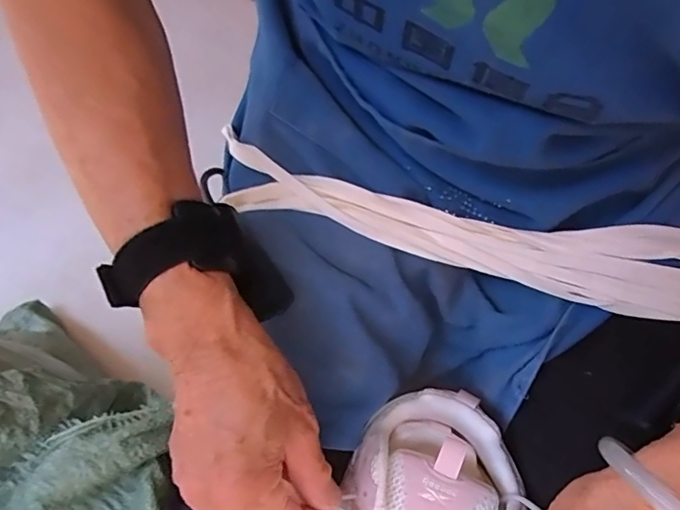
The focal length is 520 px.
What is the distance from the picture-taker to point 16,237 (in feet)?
2.810

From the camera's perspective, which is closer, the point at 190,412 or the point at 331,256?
the point at 190,412

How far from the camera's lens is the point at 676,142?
1.030ft

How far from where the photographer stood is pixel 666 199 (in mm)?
316

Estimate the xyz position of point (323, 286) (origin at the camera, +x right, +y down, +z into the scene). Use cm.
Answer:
(-0.8, 2.1, 33.4)

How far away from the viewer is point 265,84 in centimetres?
37.0

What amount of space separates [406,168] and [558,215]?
4.11 inches

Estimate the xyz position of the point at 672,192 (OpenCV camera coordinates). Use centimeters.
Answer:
(21.6, -4.1, 31.6)

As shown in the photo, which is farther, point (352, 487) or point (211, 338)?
point (352, 487)

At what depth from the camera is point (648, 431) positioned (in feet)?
0.783

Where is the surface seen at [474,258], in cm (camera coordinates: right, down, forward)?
(8.9, 0.2, 33.2)

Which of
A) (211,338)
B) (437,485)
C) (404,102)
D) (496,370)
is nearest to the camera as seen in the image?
(211,338)

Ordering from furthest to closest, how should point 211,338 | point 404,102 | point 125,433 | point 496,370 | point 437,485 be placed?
point 125,433
point 496,370
point 404,102
point 437,485
point 211,338

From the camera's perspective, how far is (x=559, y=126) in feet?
0.928

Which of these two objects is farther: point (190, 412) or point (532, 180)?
point (532, 180)

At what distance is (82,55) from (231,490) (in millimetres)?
204

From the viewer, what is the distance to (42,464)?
0.407 m

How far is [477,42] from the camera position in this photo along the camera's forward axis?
25.4cm

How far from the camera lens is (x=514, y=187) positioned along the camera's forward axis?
33.4 centimetres

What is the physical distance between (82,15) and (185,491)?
0.220 metres

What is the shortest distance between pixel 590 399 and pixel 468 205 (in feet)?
0.493

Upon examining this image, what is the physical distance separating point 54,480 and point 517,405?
33.3cm

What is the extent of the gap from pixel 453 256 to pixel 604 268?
3.84 inches
